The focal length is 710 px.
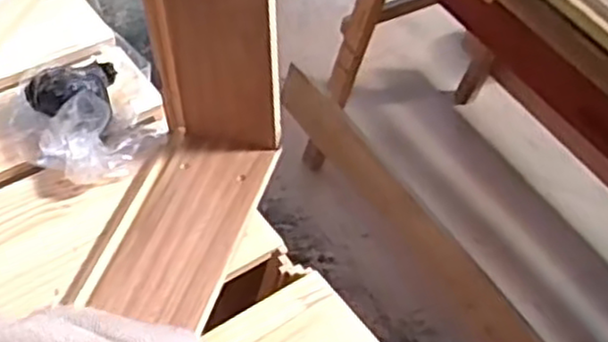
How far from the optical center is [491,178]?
1.879 meters

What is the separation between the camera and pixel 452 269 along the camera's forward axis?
1.509 metres

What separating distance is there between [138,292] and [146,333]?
37.2cm

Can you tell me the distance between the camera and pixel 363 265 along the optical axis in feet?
5.793

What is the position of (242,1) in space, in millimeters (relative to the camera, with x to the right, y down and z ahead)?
(-52, -136, 586)

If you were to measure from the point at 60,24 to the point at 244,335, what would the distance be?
16.78 inches

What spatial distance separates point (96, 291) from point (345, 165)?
3.884 feet

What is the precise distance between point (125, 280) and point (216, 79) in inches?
7.88

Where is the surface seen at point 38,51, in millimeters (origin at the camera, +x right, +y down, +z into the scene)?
(-290, -131, 753)

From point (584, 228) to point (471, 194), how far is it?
0.327 meters

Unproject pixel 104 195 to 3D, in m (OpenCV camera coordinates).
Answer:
(-0.193, 0.023, 0.665)

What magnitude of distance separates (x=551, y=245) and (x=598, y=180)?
7.88 inches

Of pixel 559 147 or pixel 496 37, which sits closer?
pixel 496 37

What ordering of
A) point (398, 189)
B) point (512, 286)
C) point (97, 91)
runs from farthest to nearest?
point (512, 286) → point (398, 189) → point (97, 91)

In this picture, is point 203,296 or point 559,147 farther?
point 559,147

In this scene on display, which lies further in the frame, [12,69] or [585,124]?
[585,124]

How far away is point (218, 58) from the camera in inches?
24.93

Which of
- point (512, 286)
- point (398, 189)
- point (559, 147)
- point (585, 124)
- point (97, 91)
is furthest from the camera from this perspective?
point (559, 147)

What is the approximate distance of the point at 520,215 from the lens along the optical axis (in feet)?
5.924

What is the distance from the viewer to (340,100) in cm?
168.2

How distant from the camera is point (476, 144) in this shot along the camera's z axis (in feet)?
6.340

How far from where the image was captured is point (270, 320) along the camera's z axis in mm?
622

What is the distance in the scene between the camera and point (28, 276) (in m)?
0.599
